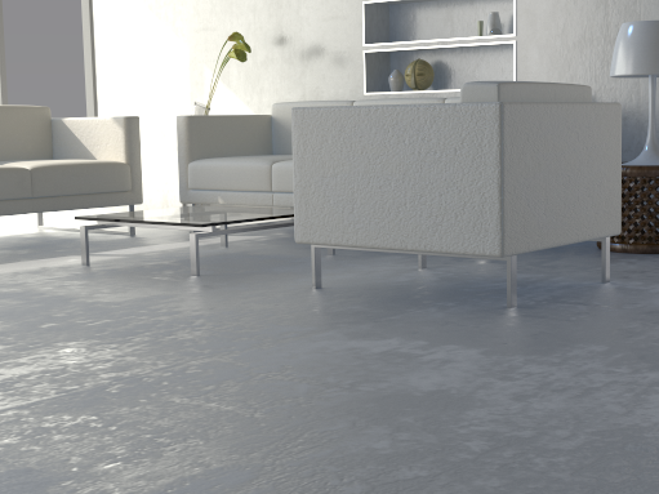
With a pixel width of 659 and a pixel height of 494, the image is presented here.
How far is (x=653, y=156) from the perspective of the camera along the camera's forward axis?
4.61 meters

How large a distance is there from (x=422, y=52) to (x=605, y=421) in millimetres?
4229

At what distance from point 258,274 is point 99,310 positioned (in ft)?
2.79

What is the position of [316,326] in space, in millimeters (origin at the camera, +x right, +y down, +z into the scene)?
(-34, 215, 3076)

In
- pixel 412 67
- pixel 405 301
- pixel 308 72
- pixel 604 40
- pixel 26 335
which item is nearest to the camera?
pixel 26 335

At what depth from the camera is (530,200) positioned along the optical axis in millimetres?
3309

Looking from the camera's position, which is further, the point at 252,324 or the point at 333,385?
the point at 252,324

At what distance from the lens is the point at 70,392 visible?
2.40 m

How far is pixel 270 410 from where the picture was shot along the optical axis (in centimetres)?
219

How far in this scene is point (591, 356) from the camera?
259 cm

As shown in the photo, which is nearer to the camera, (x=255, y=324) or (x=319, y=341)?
(x=319, y=341)

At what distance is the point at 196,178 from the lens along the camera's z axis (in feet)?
18.8

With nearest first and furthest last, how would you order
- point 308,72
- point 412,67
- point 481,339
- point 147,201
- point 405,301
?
point 481,339, point 405,301, point 412,67, point 308,72, point 147,201

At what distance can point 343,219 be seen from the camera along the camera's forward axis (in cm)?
358

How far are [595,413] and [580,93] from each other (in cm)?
177

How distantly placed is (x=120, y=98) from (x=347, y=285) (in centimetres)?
391

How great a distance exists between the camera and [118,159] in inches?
229

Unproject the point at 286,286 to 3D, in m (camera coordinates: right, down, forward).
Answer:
(-0.14, 0.13, 3.85)

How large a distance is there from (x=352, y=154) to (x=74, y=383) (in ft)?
4.43

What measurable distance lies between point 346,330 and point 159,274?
1430mm

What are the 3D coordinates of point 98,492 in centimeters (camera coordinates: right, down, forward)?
(-34, 37, 174)

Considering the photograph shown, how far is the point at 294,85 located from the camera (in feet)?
20.9

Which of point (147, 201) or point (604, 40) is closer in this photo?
point (604, 40)
